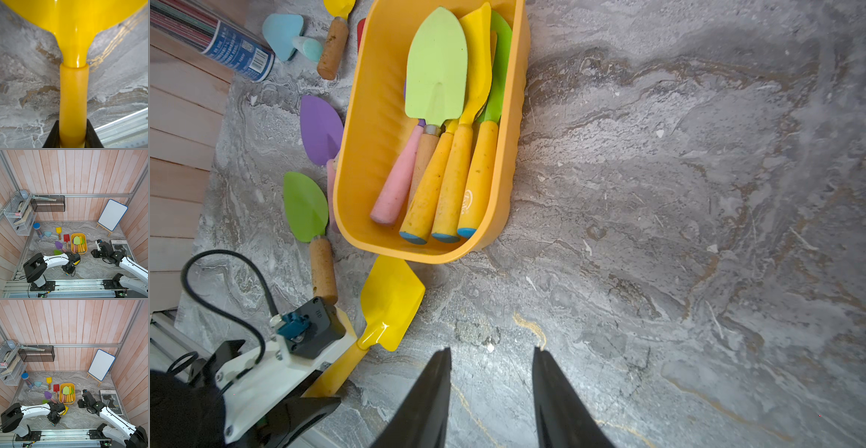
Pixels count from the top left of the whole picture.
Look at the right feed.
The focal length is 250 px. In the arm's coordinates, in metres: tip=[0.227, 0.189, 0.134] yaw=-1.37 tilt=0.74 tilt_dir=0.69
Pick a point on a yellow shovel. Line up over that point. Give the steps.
Yellow shovel: at (391, 303)
Where the gripper would land: (554, 312)
Offset right in the image: about -0.154 m
Offset up in the image: about 0.001 m
Image right, in the arm's axes = (cos(yaw), sin(yaw)) = (cos(-1.37), sin(-1.37)) = (0.199, -0.980)
Image up, in the arm's axes = (-sin(yaw), cos(yaw)) = (0.980, 0.199)
Move = offset right * image right + offset up * image up = -0.154 * (0.199, -0.980) + 0.001 * (0.980, 0.199) = (-0.030, 0.151) m
New position = tip + move = (0.227, 0.189) + (-0.030, 0.151) = (0.197, 0.340) m
Distance to move = sqrt((-0.030)^2 + 0.151^2) = 0.154 m
Lined up to begin with (within 0.02 m)? 0.154 >= 0.02, so no
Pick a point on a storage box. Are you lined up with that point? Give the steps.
Storage box: at (356, 163)
Where the gripper would land: (554, 312)
Offset right in the image: about -0.174 m
Offset up in the image: about 0.125 m
Image right, in the arm's axes = (cos(yaw), sin(yaw)) = (cos(-1.37), sin(-1.37)) = (0.199, -0.980)
Image up, in the arm's axes = (-sin(yaw), cos(yaw)) = (0.980, 0.199)
Move = offset right * image right + offset up * image up = -0.174 * (0.199, -0.980) + 0.125 * (0.980, 0.199) = (0.088, 0.195) m
New position = tip + move = (0.227, 0.189) + (0.088, 0.195) = (0.315, 0.384) m
Distance to move = sqrt(0.088^2 + 0.195^2) = 0.214 m
Lined up (within 0.02 m)? 0.214 >= 0.02, so no
